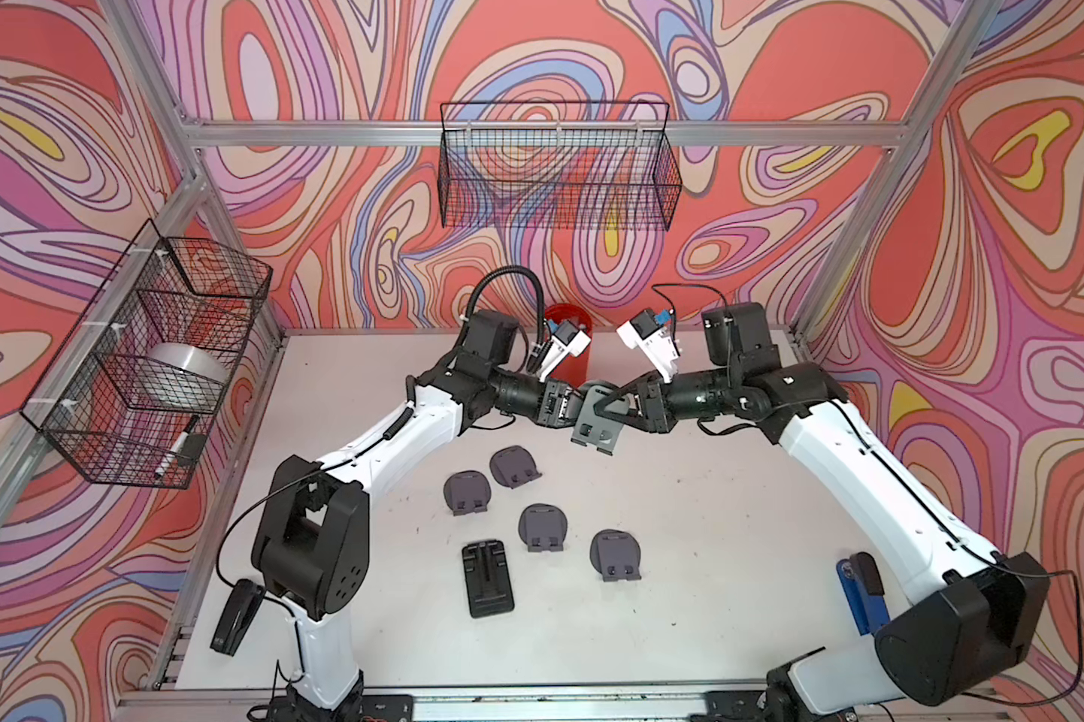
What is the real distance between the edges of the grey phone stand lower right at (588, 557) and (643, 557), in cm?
8.9
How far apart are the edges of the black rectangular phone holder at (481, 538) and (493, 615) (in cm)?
11.4
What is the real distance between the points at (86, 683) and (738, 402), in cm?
87.8
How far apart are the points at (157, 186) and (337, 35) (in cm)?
36.8
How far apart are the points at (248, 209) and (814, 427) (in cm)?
99.6
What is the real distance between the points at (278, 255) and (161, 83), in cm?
34.3
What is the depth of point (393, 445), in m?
0.55
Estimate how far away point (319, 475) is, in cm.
51.1
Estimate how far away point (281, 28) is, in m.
0.81
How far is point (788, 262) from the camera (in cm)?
114.3
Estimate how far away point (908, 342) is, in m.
0.93
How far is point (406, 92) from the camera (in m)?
0.89
